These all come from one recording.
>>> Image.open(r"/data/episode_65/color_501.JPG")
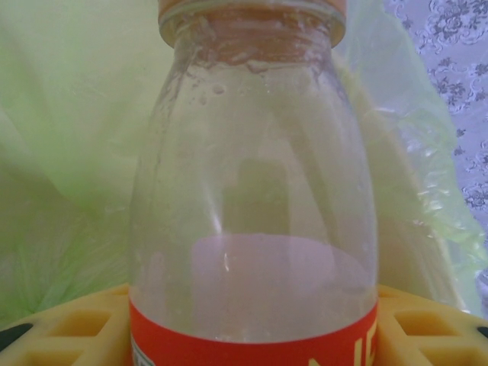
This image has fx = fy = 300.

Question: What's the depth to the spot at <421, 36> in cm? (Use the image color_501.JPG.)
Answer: roughly 32 cm

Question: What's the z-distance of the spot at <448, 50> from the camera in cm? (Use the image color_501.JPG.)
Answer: roughly 32 cm

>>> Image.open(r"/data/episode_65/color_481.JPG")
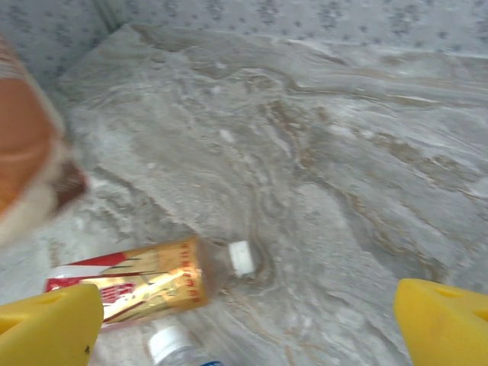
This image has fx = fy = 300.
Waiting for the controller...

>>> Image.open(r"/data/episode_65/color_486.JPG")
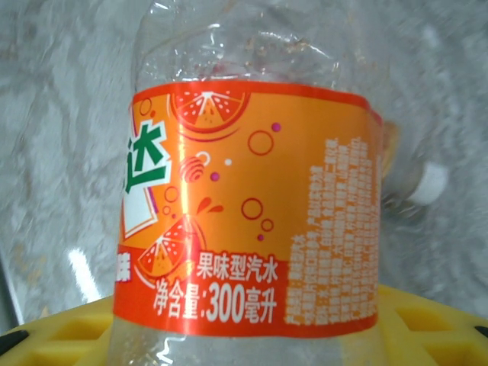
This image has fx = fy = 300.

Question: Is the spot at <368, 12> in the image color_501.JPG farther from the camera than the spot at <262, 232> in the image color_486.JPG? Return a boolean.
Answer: true

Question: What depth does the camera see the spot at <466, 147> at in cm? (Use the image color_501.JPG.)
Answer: roughly 38 cm

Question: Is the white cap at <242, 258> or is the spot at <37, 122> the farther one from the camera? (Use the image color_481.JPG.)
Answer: the white cap at <242, 258>

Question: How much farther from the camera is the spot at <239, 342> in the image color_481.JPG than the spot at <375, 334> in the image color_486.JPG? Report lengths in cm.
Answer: 21 cm

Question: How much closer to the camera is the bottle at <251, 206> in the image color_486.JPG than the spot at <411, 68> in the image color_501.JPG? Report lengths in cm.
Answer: 29 cm

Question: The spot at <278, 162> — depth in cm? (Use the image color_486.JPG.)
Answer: roughly 5 cm

